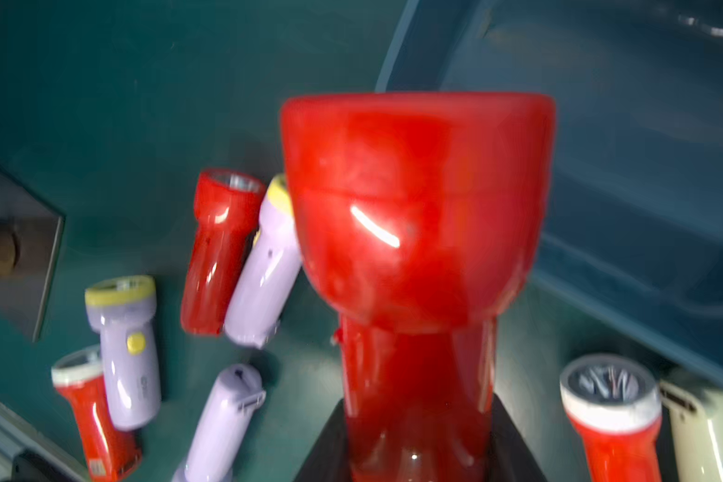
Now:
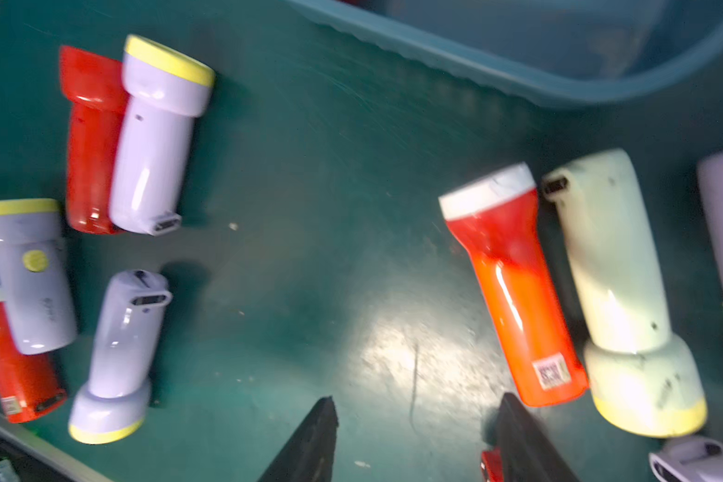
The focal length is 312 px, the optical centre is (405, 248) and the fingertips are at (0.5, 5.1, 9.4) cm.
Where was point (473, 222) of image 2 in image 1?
[605, 435]
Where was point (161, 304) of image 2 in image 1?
[256, 404]
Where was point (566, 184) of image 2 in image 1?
[693, 410]
